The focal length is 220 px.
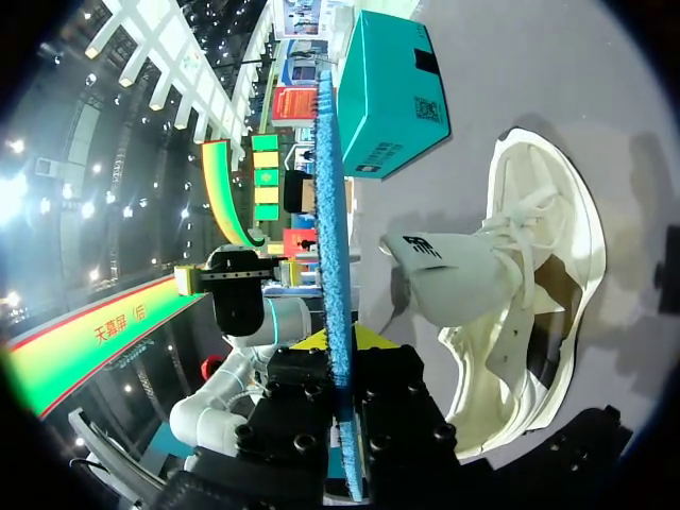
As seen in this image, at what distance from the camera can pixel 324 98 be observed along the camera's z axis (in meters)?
0.068

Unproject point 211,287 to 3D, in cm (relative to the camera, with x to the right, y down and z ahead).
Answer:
(-16.1, 5.2, 23.6)

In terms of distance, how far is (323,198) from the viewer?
6.1 cm

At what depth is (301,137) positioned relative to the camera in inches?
270.14

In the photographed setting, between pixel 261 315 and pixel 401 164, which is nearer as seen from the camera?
pixel 261 315

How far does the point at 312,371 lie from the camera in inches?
2.84

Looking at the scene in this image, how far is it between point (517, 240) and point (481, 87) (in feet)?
0.784

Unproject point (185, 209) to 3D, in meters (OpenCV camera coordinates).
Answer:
(-5.064, -1.102, 5.801)

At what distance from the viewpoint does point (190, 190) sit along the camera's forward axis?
5.947 meters

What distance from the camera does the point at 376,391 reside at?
0.063 m

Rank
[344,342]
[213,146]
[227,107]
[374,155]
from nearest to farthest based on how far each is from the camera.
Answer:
[344,342]
[374,155]
[213,146]
[227,107]

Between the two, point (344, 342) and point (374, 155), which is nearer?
point (344, 342)

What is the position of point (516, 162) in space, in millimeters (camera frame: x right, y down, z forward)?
(139, -67, 134)

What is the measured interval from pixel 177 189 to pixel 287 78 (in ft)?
16.590

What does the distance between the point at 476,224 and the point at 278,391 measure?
29.1 centimetres

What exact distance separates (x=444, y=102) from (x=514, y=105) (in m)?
0.157

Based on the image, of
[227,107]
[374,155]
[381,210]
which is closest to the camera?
[374,155]

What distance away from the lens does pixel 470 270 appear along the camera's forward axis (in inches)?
4.02

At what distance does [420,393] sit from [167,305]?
6.943m

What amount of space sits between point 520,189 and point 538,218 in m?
0.032

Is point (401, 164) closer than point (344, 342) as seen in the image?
No

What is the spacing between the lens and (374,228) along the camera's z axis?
75.1cm

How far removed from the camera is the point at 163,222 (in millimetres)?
4884
